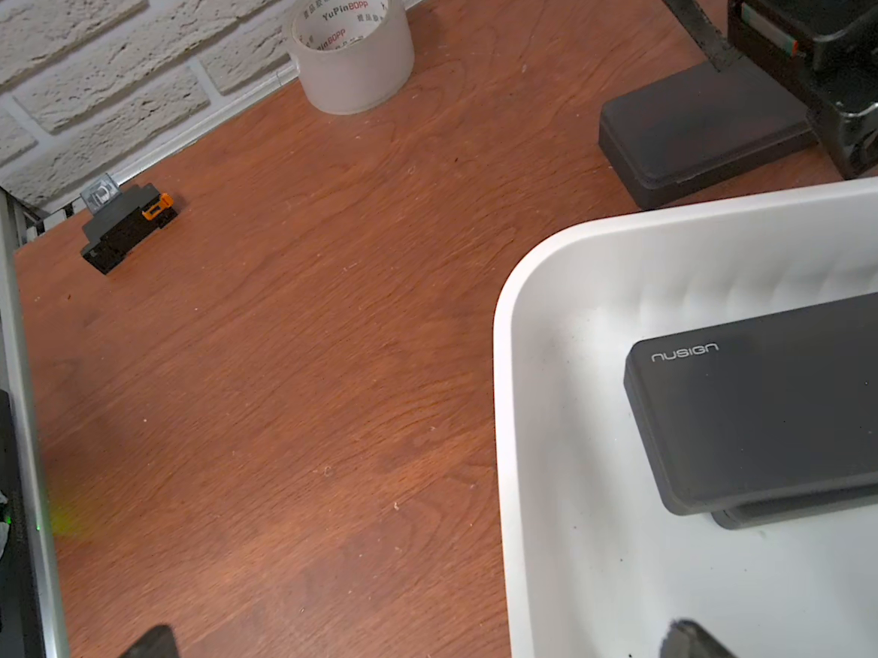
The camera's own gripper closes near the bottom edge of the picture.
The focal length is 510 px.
State whether the small black clip near (126, 224) appears left or right of the gripper. Answer: left
Work out how far the small black clip near (126, 224) is from the camera's viewpoint. Answer: 38.5 cm
